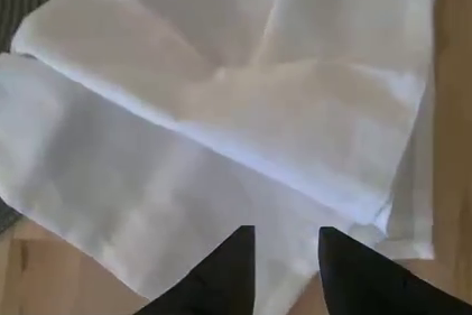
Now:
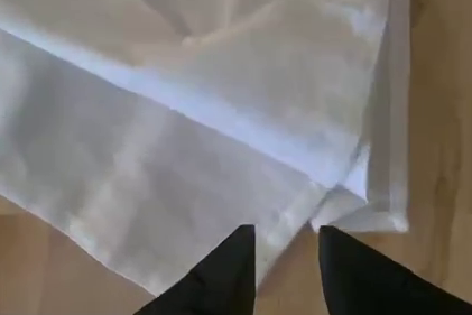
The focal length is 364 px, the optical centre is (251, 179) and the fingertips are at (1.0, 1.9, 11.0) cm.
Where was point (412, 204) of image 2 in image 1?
[436, 233]
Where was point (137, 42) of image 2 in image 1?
[174, 82]
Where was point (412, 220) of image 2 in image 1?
[436, 248]
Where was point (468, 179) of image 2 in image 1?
out of view
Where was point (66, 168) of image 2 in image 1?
[100, 197]
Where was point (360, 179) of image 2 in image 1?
[385, 214]
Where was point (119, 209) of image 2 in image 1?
[151, 237]
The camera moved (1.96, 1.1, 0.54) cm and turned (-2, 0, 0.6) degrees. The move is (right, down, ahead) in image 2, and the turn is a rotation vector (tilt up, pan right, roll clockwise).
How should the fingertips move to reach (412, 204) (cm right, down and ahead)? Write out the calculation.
Same point in image 1: (436, 233)
Lens distortion: small
Corrected for the turn = (436, 233) rotated by (2, 0, -0.6) degrees = (436, 218)
Parallax in x = 436 - 412 = 24 px
Pixels from centre = 436 - 251 = 185 px
Depth = (focal length × move right - pixels from centre × move ahead) / parallax = (364 × 1.96 - 185 × 0.54) / 24 = (713.44 - 99.9) / 24 = 613.54 / 24 = 25.6 cm
Right of the camera = (x - centre x) × depth / focal length = (412 - 251) × 25.6 / 364 = 11.3 cm
Down from the camera = (y - centre y) × depth / focal length = (204 - 179) × 25.6 / 364 = 1.8 cm
Offset = (right, down, depth) - fingertips = (11.3, 1.8, 25.6) - (1.0, 1.9, 11.0) = (10.3, -0.1, 14.6) cm
Between the fingers? no
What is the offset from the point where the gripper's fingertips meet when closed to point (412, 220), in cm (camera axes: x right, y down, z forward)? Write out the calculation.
Same point in image 1: (436, 248)
Lens distortion: small
Corrected for the turn = (436, 248) rotated by (2, 0, -0.6) degrees = (436, 233)
Parallax in x = 436 - 412 = 24 px
Pixels from centre = 436 - 251 = 185 px
Depth = (focal length × move right - pixels from centre × move ahead) / parallax = (364 × 1.96 - 185 × 0.54) / 24 = (713.44 - 99.9) / 24 = 613.54 / 24 = 25.6 cm
Right of the camera = (x - centre x) × depth / focal length = (412 - 251) × 25.6 / 364 = 11.3 cm
Down from the camera = (y - centre y) × depth / focal length = (220 - 179) × 25.6 / 364 = 2.9 cm
Offset = (right, down, depth) - fingertips = (11.3, 2.9, 25.6) - (1.0, 1.9, 11.0) = (10.3, 1.0, 14.6) cm
Between the fingers? no
